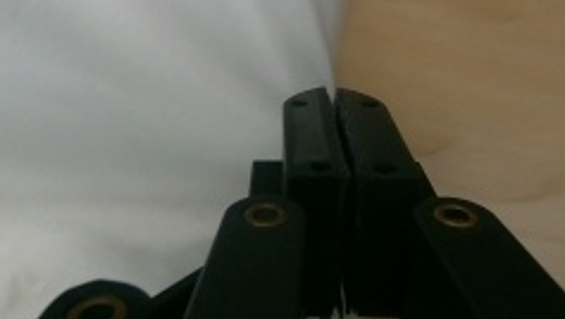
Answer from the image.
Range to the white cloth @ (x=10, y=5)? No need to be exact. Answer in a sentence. Looking through the camera, the white cloth @ (x=10, y=5) is about 171 millimeters away.
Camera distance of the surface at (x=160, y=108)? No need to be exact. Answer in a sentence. In camera coordinates, the surface at (x=160, y=108) has a depth of 155 millimeters.
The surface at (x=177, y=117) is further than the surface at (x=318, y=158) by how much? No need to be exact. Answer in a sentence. Depth-wise, the surface at (x=177, y=117) exceeds the surface at (x=318, y=158) by 69 millimeters.
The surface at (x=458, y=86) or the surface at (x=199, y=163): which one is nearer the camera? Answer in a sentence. Between the surface at (x=199, y=163) and the surface at (x=458, y=86), the nearer to the camera turns out to be the surface at (x=199, y=163).
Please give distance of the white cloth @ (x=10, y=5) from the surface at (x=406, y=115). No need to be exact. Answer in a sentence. The white cloth @ (x=10, y=5) and the surface at (x=406, y=115) sit about 137 millimeters from each other.
